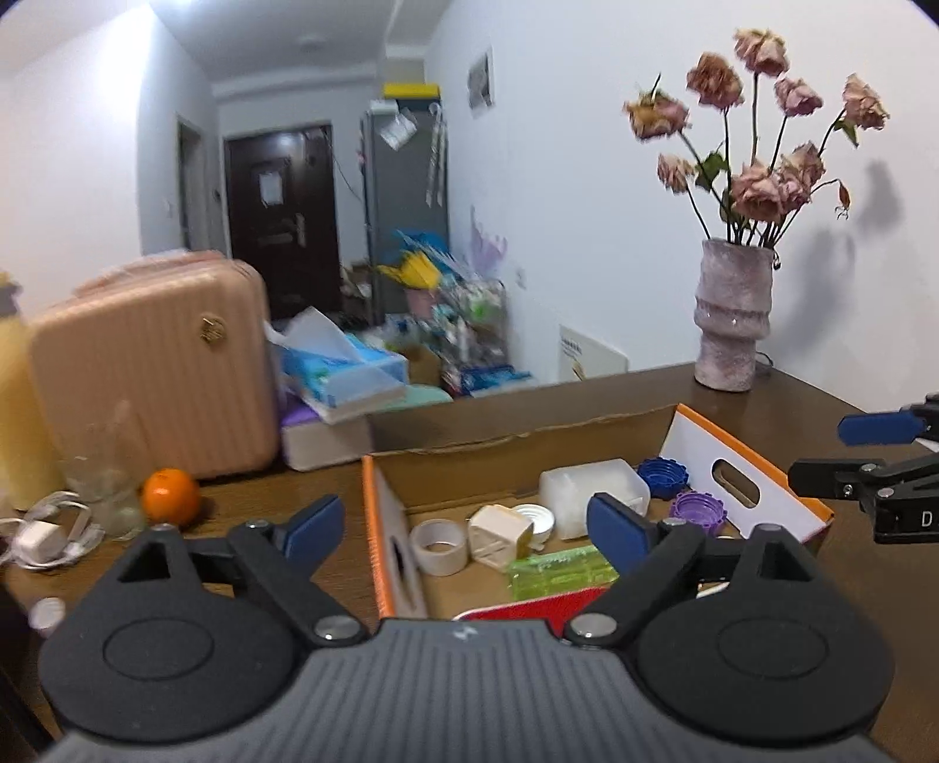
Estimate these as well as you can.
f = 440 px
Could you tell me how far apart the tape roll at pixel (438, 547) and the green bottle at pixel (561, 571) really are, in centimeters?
10.4 centimeters
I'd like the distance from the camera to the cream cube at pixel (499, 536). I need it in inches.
12.3 inches
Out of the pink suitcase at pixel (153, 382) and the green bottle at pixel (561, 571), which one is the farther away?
the pink suitcase
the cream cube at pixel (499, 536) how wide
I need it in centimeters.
5.1 centimeters
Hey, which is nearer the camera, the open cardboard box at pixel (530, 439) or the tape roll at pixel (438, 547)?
the tape roll
